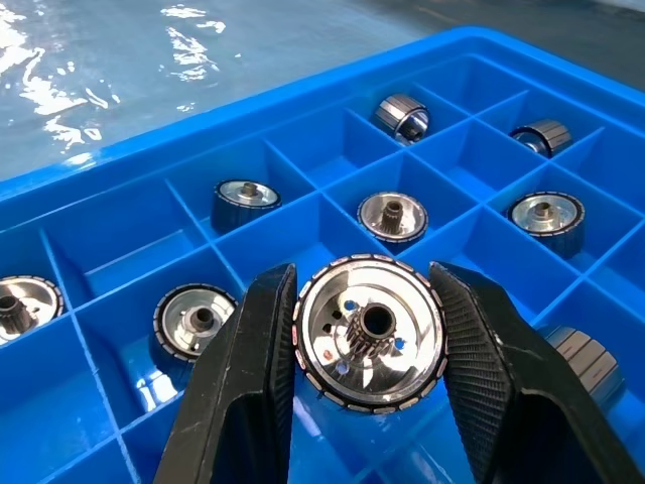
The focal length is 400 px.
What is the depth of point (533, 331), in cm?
6.8
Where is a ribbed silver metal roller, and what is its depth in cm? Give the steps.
Location: (368, 315)
Opposite edges: (369, 255), (369, 411)
Span in the image = 411 − 255 = 156 px
Actual span ≈ 3.5 cm
Depth = focal length × actual span / span in the image = 400 × 3.5 / 156 = 9.0 cm
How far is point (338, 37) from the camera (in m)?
0.396
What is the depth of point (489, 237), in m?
0.181
